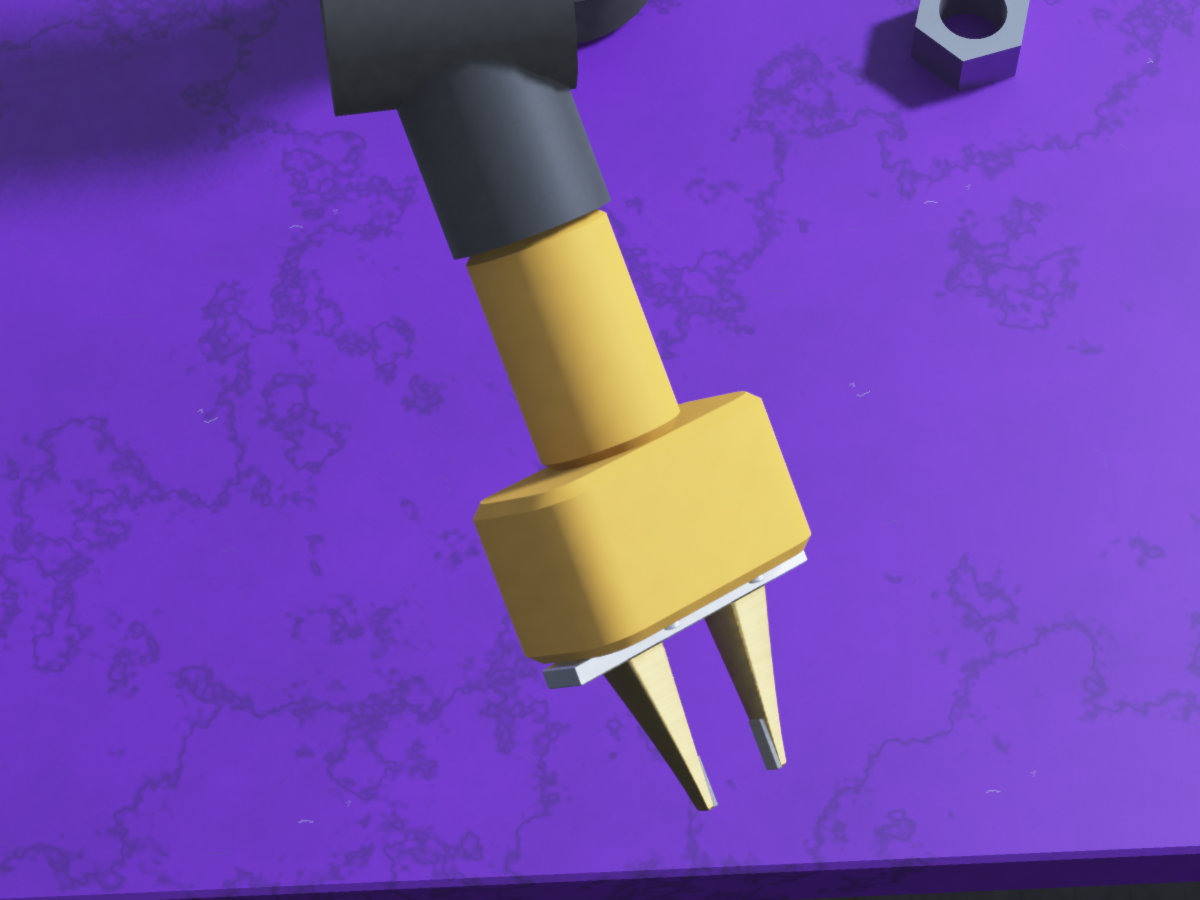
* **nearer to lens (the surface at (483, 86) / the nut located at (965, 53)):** surface at (483, 86)
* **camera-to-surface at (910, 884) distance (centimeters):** 124.2
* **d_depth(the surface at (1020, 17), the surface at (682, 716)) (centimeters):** 30.2
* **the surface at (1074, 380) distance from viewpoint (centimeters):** 130.8
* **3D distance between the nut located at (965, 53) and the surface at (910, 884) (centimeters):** 30.4
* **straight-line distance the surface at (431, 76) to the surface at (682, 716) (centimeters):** 19.1
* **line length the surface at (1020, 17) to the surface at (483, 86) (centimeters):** 38.7
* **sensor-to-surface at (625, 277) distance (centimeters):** 104.0
